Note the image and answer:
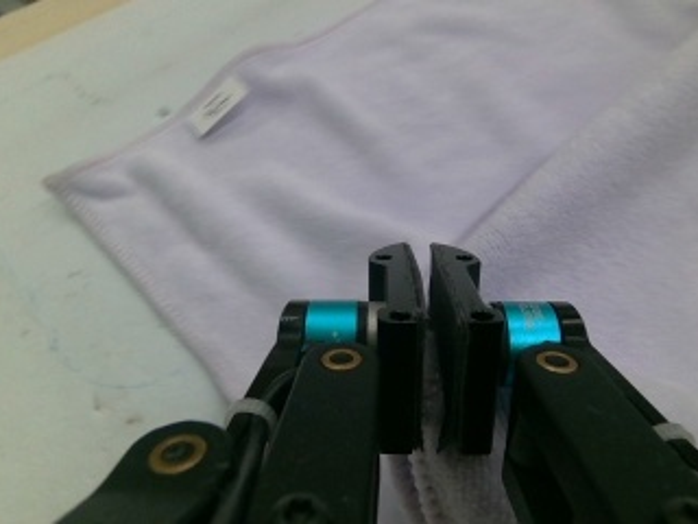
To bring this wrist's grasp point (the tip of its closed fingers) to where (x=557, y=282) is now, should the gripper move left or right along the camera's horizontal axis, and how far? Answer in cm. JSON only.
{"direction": "right", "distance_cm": 5.7}

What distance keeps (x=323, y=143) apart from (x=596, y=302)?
13.1 centimetres

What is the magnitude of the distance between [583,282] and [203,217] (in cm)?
14.9

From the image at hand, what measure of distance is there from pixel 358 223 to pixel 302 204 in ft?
0.08

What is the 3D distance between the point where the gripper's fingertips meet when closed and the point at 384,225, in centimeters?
8.2

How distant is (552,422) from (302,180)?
0.16 m

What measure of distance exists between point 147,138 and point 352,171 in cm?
9.7

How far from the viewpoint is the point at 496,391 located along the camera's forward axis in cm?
7.9

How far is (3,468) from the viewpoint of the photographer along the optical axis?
0.504 ft

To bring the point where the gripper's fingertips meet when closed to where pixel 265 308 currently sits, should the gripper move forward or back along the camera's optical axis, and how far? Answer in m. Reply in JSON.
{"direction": "forward", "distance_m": 0.063}

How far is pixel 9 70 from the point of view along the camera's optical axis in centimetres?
25.1

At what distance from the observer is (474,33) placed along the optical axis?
0.25 m

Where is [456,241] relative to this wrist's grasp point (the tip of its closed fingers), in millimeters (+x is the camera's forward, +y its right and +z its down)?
(70, 27, -16)

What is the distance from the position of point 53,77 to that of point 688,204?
30.0cm

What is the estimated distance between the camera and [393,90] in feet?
0.76

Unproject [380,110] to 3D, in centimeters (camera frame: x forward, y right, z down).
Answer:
(22.4, 1.5, -7.2)

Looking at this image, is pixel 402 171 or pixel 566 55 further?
pixel 566 55

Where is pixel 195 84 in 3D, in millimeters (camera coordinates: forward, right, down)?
(240, -76, -89)

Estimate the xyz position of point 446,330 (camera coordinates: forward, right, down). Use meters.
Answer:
(0.088, 0.018, 0.013)

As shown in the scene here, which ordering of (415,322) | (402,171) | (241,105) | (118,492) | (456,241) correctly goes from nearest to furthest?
(118,492) < (415,322) < (456,241) < (402,171) < (241,105)

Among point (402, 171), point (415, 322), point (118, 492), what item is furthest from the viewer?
point (402, 171)

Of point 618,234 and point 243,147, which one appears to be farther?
point 243,147

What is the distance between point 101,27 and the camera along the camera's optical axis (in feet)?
0.87

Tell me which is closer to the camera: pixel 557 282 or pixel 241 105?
pixel 557 282

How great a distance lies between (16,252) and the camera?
194 millimetres

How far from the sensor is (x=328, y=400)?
0.06m

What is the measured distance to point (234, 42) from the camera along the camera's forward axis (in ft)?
0.84
